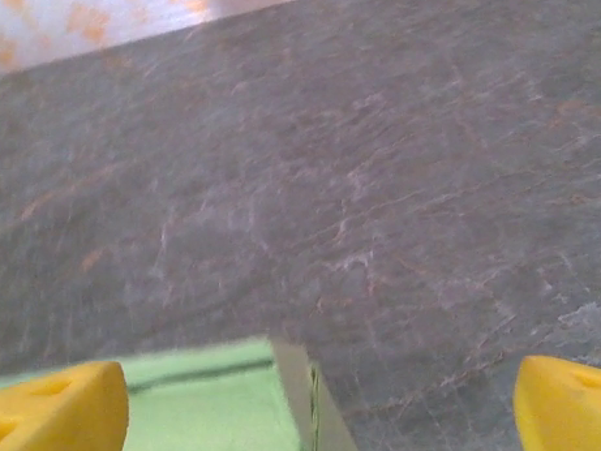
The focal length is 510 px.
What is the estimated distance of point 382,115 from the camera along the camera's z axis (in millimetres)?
392

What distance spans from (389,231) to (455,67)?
0.17 metres

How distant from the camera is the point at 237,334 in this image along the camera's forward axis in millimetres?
309

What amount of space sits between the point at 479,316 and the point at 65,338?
0.868ft

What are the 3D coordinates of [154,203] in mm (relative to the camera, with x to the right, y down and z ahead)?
(-116, -18, 409)

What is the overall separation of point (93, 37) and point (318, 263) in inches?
19.12

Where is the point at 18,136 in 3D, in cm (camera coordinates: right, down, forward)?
(-30.6, -9.7, 55.5)

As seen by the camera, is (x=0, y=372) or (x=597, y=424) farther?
(x=0, y=372)

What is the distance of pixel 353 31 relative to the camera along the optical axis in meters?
0.48

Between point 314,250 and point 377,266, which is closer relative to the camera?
point 377,266

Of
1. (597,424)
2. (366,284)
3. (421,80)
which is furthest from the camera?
(421,80)

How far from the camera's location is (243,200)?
381 millimetres

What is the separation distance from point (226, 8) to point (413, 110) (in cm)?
31.2

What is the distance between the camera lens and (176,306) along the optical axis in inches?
13.24

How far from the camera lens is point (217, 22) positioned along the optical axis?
0.59 meters

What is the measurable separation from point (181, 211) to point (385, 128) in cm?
16.8

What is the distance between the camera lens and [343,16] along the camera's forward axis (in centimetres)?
50.9

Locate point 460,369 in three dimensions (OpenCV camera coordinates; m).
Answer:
(0.080, 0.071, 0.255)

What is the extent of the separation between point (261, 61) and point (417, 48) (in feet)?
0.52

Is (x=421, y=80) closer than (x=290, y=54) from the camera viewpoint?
Yes

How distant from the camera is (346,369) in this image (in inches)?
10.78

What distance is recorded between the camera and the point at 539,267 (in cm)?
27.4

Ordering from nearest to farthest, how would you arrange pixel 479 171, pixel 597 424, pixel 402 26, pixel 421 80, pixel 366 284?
pixel 597 424
pixel 366 284
pixel 479 171
pixel 421 80
pixel 402 26
